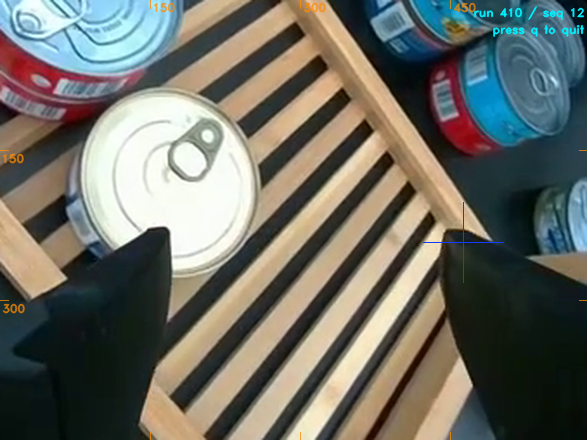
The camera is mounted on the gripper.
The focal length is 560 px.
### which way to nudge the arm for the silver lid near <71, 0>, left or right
Left.

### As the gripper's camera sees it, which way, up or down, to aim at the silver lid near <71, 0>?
Up.

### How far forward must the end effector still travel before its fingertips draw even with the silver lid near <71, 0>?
About 14.0 cm.

